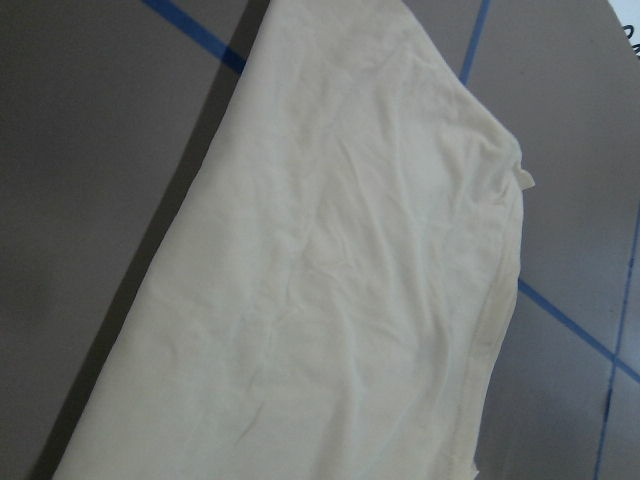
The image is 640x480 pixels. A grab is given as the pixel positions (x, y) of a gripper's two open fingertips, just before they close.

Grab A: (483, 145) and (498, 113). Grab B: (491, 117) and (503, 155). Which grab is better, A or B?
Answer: A

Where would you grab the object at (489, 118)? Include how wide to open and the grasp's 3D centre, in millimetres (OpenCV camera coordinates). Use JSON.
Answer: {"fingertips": [[481, 137], [492, 111]], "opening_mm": 29, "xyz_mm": [136, -97, 380]}

